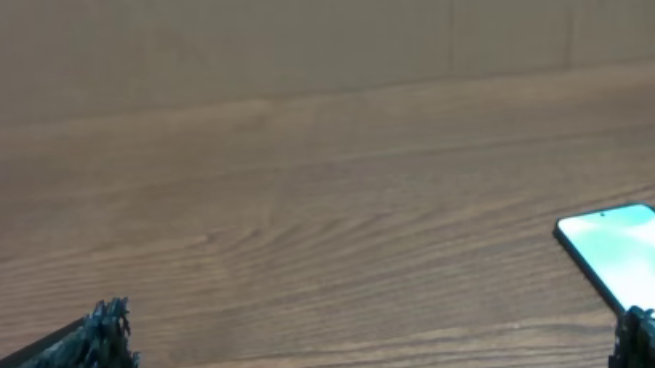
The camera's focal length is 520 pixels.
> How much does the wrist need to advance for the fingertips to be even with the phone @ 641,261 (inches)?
7.7 inches from the fingertips.
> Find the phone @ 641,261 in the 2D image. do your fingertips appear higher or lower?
The fingertips are lower in the 2D image.
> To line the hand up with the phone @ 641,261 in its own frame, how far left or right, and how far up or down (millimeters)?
Go 168 millimeters to the right and 133 millimeters down.
